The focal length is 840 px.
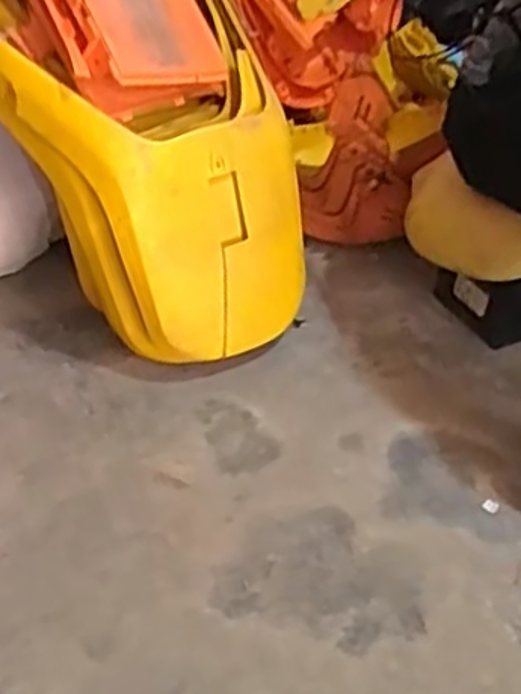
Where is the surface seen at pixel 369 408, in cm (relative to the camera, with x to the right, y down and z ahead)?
(16.8, 10.1, 133.2)

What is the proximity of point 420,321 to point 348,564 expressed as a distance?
0.534 metres

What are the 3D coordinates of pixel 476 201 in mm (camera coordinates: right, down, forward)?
(316, -207, 1309)

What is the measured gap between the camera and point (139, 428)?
1.286 meters

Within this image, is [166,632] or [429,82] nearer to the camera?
[166,632]

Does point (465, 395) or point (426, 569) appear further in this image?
point (465, 395)

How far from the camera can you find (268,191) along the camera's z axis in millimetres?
1323

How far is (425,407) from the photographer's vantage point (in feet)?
4.399

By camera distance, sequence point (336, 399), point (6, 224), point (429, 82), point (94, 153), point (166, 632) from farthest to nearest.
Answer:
point (429, 82) > point (6, 224) > point (336, 399) > point (94, 153) > point (166, 632)

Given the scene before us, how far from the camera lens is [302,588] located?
105.9 centimetres

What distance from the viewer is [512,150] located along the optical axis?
1.250 metres

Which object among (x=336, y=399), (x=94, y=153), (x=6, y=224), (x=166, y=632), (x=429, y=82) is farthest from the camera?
(x=429, y=82)

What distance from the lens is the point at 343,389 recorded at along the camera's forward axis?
4.489 feet

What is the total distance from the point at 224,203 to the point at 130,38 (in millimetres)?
259

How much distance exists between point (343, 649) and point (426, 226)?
0.693 metres

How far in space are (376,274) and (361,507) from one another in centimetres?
54.0

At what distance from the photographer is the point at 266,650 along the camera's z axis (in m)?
0.993

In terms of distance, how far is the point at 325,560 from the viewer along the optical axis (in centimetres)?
110.2

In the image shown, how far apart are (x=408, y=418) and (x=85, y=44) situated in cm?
71.5

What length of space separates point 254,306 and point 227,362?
3.83 inches

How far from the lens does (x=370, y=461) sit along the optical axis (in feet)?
4.086

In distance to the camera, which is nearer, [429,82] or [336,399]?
[336,399]

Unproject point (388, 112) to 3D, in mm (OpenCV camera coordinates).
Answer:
(239, -435, 1693)
